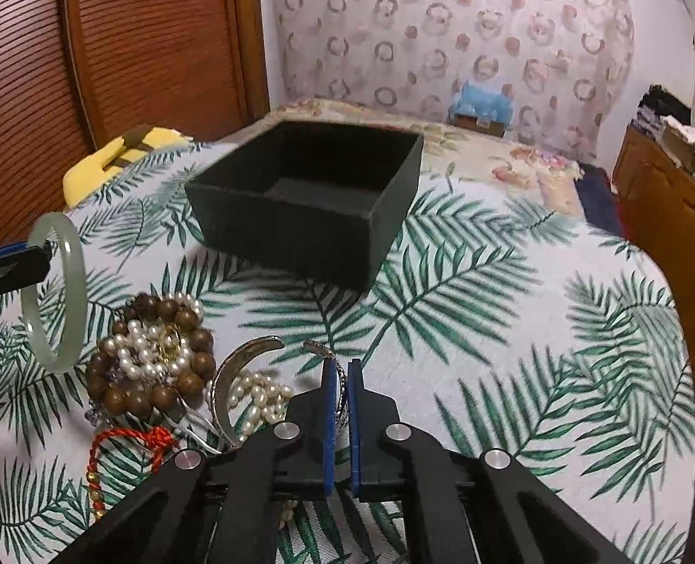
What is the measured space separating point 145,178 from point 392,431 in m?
0.409

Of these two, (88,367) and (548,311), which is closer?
(88,367)

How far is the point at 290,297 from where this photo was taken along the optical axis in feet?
0.613

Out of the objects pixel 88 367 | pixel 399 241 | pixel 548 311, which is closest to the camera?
pixel 88 367

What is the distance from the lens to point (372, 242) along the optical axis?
16.0cm

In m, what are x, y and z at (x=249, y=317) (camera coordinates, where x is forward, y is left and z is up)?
(0.177, 0.057, -0.021)

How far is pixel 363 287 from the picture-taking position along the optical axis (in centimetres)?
18.2

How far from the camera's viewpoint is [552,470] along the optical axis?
0.107 m

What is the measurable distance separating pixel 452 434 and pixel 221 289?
0.159 meters

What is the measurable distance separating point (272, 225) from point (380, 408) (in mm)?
120

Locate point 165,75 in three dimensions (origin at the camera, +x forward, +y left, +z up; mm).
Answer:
(768, 609, 707)

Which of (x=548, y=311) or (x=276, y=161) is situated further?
(x=276, y=161)

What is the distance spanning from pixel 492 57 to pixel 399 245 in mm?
1952

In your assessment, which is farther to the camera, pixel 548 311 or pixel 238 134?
pixel 238 134

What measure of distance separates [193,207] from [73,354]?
0.131 m

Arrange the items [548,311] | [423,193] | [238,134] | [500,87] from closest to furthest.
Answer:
[548,311], [423,193], [238,134], [500,87]

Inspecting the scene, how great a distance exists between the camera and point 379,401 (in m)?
0.095

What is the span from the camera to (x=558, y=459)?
0.110 metres

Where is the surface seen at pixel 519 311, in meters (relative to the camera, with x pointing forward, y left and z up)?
(0.173, -0.105, -0.018)

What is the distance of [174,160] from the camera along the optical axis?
35.4cm

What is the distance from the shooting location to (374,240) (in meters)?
0.165

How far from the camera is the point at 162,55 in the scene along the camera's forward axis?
715 millimetres

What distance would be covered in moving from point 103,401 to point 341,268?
149 mm
